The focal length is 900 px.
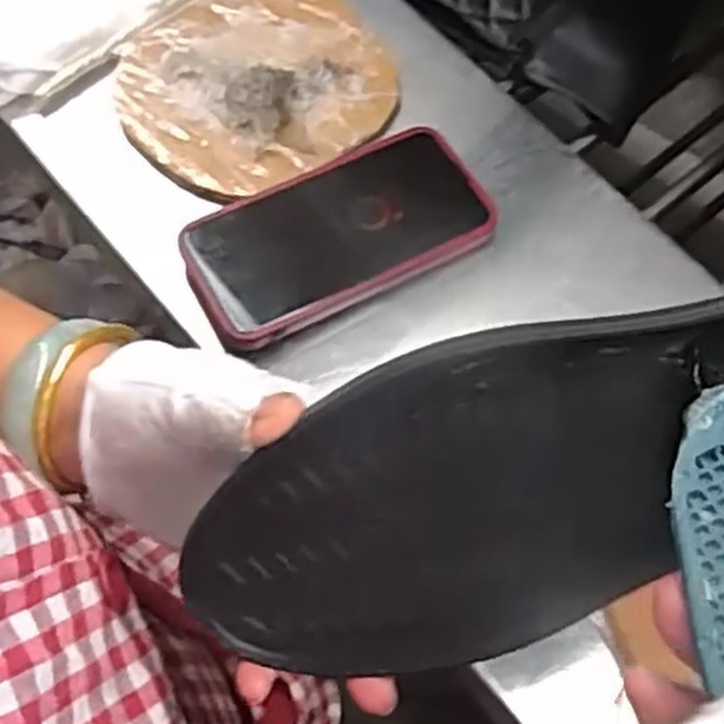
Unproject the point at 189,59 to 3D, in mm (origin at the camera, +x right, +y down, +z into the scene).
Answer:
(-101, -176, 529)

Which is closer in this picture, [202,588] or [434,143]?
[202,588]

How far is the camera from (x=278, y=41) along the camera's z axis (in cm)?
54.3

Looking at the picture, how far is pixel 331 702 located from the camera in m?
0.535

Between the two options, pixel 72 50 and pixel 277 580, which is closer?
pixel 277 580

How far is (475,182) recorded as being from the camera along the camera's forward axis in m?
0.504

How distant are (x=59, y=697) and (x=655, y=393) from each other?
0.200 metres

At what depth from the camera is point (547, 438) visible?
0.241 m

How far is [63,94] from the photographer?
533 mm

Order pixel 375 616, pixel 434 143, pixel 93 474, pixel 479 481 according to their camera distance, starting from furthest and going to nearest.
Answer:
pixel 434 143, pixel 93 474, pixel 375 616, pixel 479 481

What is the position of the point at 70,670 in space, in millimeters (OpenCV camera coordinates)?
(-93, 98, 284)

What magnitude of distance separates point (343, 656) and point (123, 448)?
0.327 feet

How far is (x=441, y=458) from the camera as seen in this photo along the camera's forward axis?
9.76 inches

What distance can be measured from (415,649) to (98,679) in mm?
110

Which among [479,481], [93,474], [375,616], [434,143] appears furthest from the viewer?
[434,143]

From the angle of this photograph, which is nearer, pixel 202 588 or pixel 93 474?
pixel 202 588

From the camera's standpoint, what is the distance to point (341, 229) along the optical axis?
50.4 centimetres

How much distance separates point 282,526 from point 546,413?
87 millimetres

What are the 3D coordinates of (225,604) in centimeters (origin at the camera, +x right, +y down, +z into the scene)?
(-4.3, 7.6, 28.1)

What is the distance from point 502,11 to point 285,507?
0.419 meters

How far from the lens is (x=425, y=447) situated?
24.9cm

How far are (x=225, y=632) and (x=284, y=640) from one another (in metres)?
0.019

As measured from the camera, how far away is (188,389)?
28.0 cm
